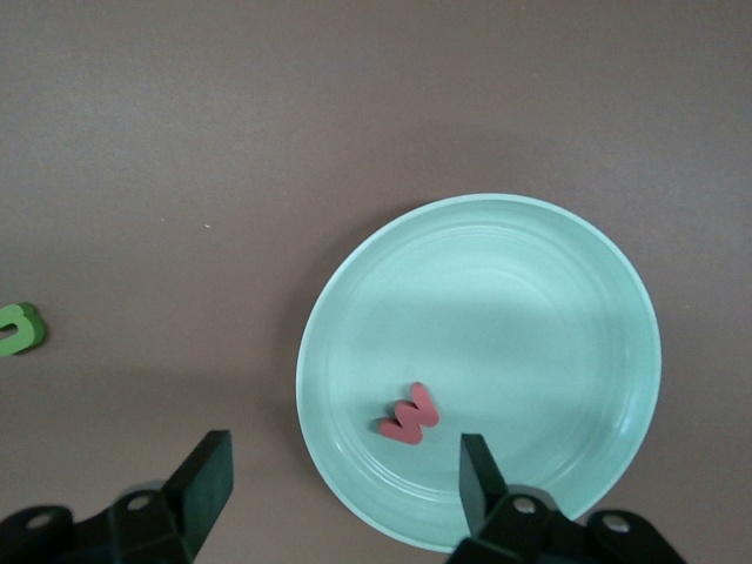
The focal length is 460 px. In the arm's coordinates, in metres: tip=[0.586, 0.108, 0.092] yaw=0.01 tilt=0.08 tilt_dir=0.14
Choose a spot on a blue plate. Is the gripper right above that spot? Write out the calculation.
Blue plate: pixel (495, 300)
Where the gripper would land: (344, 375)
Offset right in the picture ≈ 0.085 m
Offset up in the picture ≈ 0.039 m
Picture right, in the arm's axes = (cos(yaw), sin(yaw)) = (cos(0.01), sin(0.01)) = (1.000, 0.010)
Picture up, in the arm's axes = (-sin(yaw), cos(yaw)) = (-0.010, 1.000)
Move = offset right * picture right + offset up * picture up = 0.085 * (1.000, 0.010) + 0.039 * (-0.010, 1.000) = (0.085, 0.040) m
Goal = tip + move = (0.586, 0.108) + (0.085, 0.040) = (0.671, 0.148) m
Distance to move = sqrt(0.085^2 + 0.040^2) = 0.094 m
Lined up (within 0.02 m)? 0.094 >= 0.02, so no
